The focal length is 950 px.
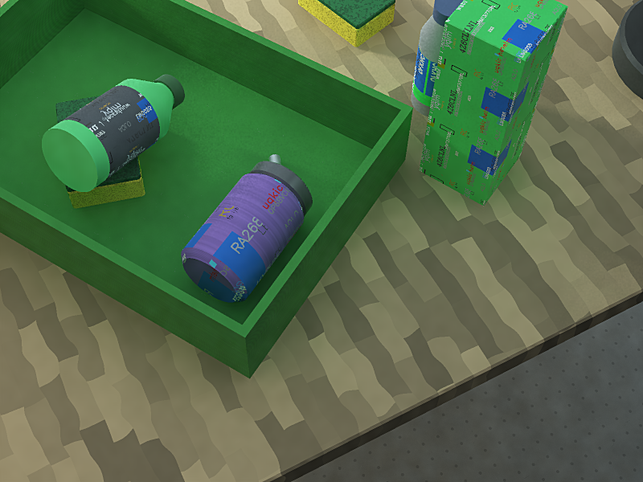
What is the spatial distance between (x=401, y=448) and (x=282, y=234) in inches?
27.81

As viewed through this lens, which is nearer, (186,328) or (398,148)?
(186,328)

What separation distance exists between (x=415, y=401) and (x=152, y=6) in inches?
17.73

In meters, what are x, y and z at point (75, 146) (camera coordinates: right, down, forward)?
(-0.196, -0.075, 0.758)

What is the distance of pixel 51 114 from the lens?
2.970 feet

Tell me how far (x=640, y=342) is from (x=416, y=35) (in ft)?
2.500

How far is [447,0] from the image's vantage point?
2.701 ft

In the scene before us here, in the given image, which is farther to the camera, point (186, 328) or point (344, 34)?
point (344, 34)

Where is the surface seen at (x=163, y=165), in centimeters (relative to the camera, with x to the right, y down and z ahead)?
(-14.5, -7.0, 87.6)

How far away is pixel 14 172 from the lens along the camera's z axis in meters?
0.869

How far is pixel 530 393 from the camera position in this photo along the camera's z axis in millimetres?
1452

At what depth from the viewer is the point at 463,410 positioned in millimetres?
1435

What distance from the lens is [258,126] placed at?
90.2cm

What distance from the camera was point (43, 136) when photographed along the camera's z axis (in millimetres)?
774

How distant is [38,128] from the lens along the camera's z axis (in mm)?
896

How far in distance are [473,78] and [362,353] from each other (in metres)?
0.239

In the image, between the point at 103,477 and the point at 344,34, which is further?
the point at 344,34
